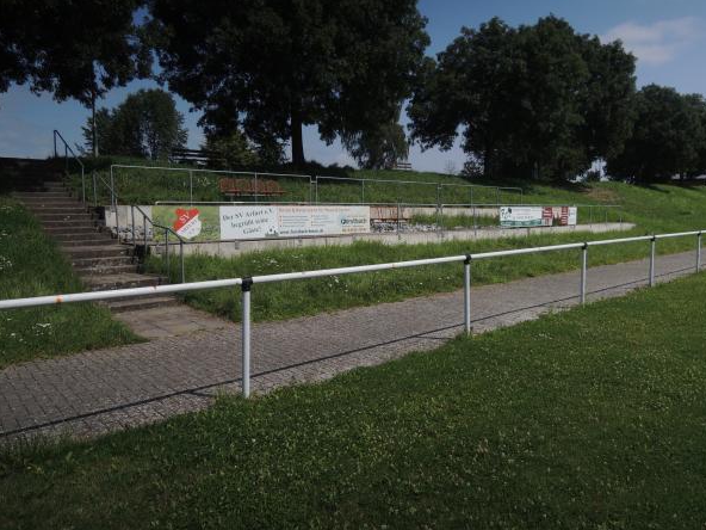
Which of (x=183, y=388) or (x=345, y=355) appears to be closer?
(x=183, y=388)

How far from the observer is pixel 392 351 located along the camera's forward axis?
6991mm

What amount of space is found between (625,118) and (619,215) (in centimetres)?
2611

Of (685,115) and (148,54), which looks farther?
(685,115)

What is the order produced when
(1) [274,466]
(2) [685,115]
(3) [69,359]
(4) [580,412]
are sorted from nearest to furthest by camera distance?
(1) [274,466] < (4) [580,412] < (3) [69,359] < (2) [685,115]

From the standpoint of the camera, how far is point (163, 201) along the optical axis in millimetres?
16543

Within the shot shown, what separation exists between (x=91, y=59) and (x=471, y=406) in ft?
56.3

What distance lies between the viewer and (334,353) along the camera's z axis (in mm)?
6899

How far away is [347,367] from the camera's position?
6.29 m

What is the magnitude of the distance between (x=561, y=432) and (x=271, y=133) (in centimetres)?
2960

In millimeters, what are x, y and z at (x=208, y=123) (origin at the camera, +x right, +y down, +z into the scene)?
(-7763, -7571, 30970)

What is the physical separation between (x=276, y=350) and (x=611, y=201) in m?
46.8

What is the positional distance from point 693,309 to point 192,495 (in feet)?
27.2

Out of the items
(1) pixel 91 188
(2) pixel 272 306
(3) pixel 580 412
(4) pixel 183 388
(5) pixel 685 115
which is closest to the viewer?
(3) pixel 580 412

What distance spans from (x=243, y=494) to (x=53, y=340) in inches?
189

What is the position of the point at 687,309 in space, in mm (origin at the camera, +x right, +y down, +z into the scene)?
(5167, 691, 8911)

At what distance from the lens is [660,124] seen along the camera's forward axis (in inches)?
2765

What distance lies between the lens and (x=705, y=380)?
5.32 metres

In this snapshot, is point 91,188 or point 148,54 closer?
point 91,188

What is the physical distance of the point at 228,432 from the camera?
4.29 m

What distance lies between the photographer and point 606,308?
9202 millimetres

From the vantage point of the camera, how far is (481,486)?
341cm

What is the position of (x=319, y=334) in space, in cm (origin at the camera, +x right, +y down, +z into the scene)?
(-47, 97, 802)
